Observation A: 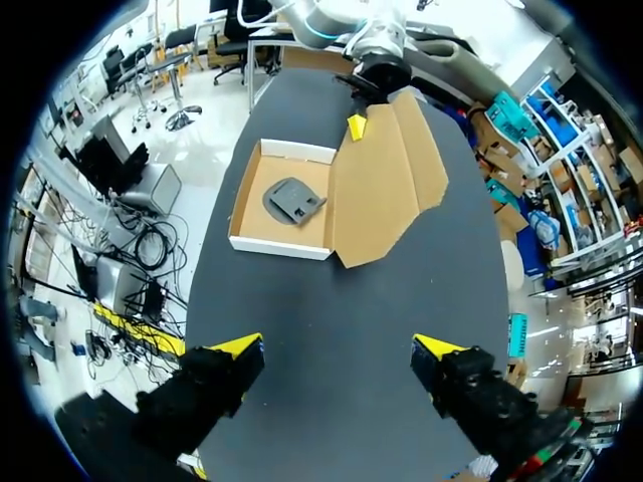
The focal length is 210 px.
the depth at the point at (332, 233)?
308 mm

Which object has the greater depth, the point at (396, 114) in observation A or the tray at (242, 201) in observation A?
the tray at (242, 201) in observation A

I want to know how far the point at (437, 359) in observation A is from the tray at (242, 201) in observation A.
325 mm

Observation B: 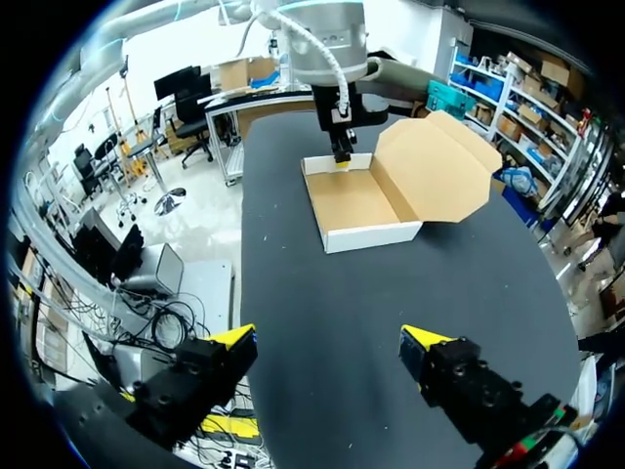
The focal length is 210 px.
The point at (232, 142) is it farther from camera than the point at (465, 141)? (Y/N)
Y

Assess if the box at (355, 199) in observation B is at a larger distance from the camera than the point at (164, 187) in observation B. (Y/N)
N

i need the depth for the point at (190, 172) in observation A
1089 mm

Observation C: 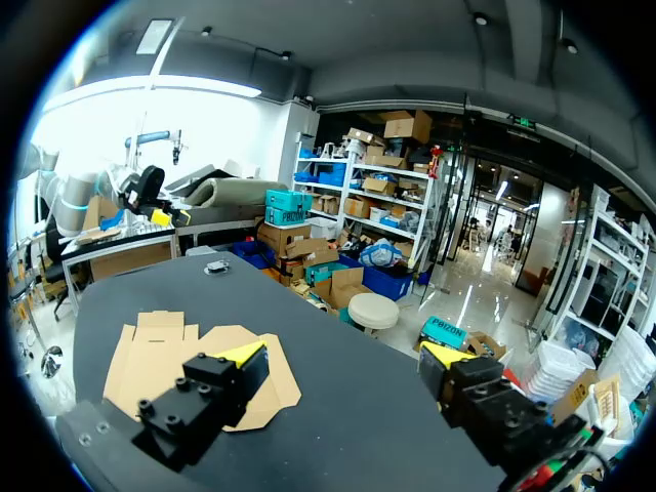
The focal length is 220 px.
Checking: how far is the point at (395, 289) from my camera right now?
2219 mm

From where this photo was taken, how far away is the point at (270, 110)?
2843 mm

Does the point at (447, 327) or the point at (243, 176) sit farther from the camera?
the point at (243, 176)

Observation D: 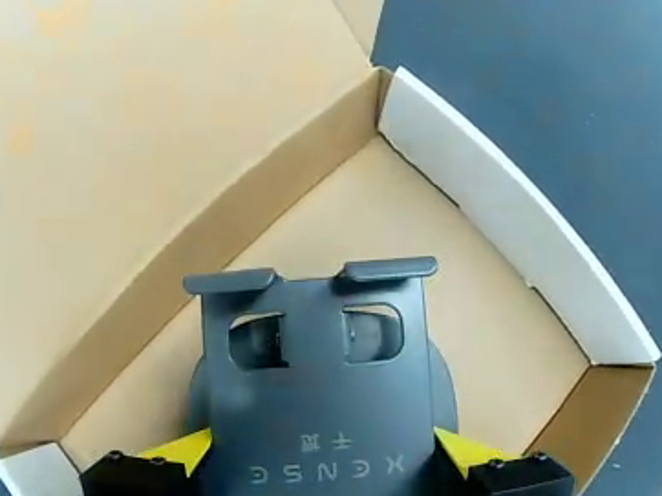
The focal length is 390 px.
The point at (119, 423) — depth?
117 mm

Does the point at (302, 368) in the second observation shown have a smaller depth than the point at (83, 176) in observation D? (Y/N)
N

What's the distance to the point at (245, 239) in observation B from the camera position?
296 mm

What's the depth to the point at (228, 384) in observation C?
63 mm

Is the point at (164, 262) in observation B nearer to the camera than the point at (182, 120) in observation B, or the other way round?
the point at (164, 262) in observation B

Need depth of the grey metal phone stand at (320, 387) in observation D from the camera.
86 mm

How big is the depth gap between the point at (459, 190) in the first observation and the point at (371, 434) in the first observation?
213 mm

